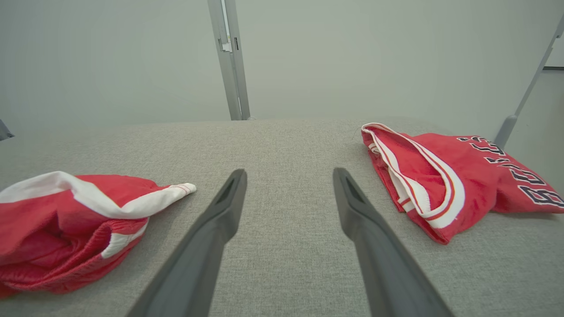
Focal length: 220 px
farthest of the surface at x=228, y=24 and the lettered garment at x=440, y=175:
surface at x=228, y=24
